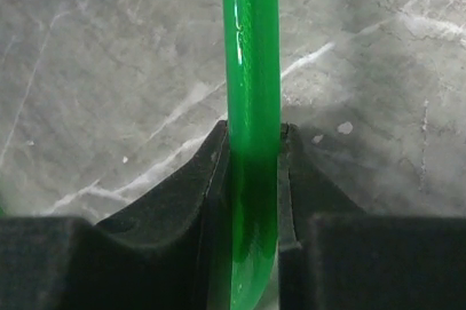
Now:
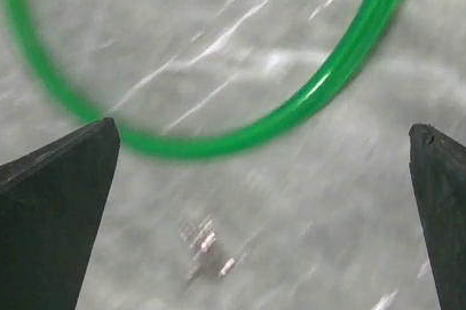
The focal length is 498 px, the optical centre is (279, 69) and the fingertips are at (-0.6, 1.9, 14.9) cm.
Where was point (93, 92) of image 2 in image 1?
[10, 200]
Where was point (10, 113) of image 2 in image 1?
out of view
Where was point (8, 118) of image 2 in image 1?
out of view
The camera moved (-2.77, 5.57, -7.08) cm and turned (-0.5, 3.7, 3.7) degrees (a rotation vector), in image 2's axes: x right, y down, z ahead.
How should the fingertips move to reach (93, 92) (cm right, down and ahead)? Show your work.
In image 1: (10, 200)
Lens distortion: small
Without the rotation = (10, 200) rotated by (0.5, -3.7, -3.7) degrees = (-23, 219)
Disparity in y = 219 - 92 = 127 px
Pixels from centre = 219 - 69 = 150 px
Depth = (focal length × move down - pixels from centre × move ahead) / disparity = (498 × 5.57 - 150 × (-7.08)) / 127 = (2773.86 - (-1062)) / 127 = 3835.86 / 127 = 30.2 cm
Right of the camera = (x - centre x) × depth / focal length = (93 - 279) × 30.2 / 498 = -11.3 cm
Down from the camera = (y - centre y) × depth / focal length = (92 - 69) × 30.2 / 498 = 1.4 cm
From the fingertips = (right, down, depth) - fingertips = (-11.3, 1.4, 30.2) - (-0.6, 1.9, 14.9) = (-10.7, -0.5, 15.3) cm
Between the fingers? no
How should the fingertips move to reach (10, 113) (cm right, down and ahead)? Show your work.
In image 1: out of view, so can't triangulate
Depth ≈ 33.9 cm
Right of the camera = (x - centre x) × depth / focal length = (10 - 279) × 33.9 / 498 = -18.3 cm
Down from the camera = (y - centre y) × depth / focal length = (113 - 69) × 33.9 / 498 = 3.0 cm
From the fingertips = (right, down, depth) - fingertips = (-18.3, 3.0, 33.9) - (-0.6, 1.9, 14.9) = (-17.7, 1.1, 19.0) cm
Between the fingers? no
